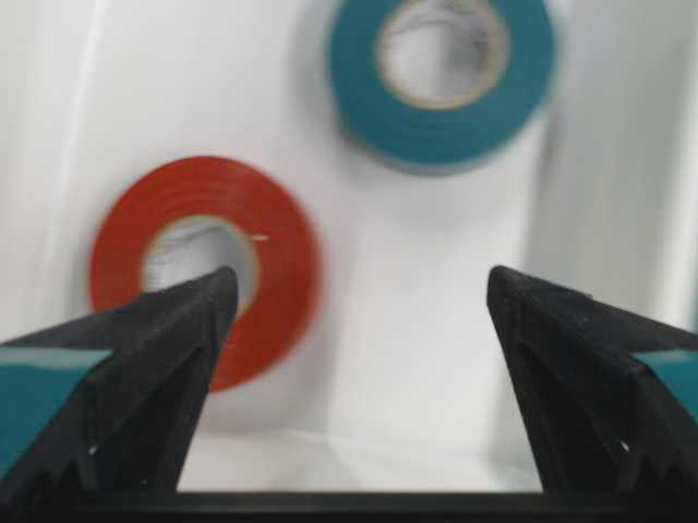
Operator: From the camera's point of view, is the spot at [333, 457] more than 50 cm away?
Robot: No
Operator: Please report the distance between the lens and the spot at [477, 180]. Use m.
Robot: 0.224 m
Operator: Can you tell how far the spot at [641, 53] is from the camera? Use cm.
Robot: 20.3 cm
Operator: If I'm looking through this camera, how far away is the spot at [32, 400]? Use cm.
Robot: 9.2 cm
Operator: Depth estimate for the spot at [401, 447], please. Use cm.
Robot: 22.0 cm
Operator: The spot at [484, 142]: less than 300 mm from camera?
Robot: Yes
